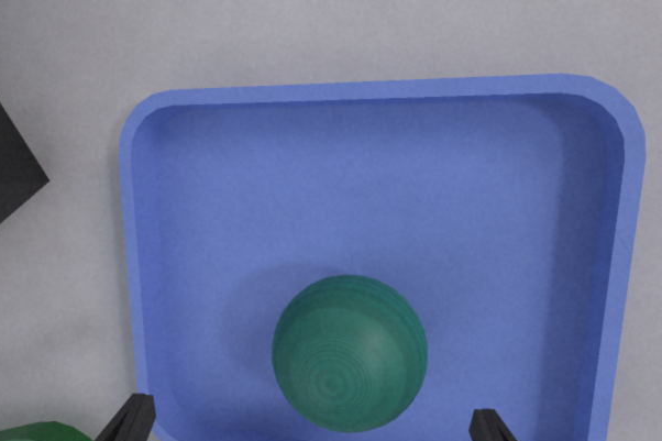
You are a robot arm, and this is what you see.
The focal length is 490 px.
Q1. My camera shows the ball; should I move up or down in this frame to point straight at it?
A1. Up.

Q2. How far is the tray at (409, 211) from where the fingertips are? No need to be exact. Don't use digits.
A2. Nine centimetres.

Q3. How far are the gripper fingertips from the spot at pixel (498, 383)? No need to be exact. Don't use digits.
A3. Nine centimetres.

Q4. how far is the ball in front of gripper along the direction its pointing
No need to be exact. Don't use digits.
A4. One centimetre.

